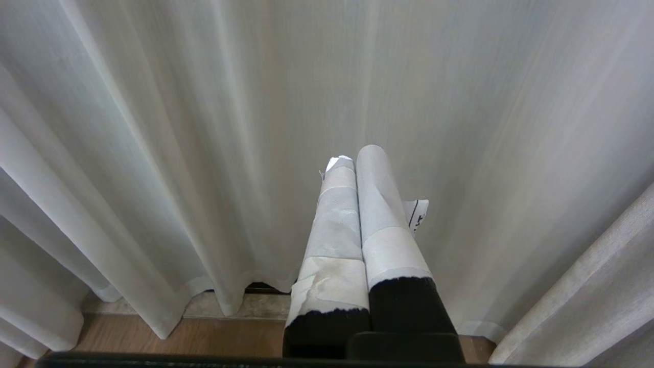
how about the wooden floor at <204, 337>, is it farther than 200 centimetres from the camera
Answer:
nope
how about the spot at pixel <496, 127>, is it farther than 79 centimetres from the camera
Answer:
nope
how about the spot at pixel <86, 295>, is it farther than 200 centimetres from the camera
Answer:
nope
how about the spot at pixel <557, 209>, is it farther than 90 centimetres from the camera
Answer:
nope
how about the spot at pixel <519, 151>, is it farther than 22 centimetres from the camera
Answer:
yep
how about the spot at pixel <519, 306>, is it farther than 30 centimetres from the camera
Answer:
yep
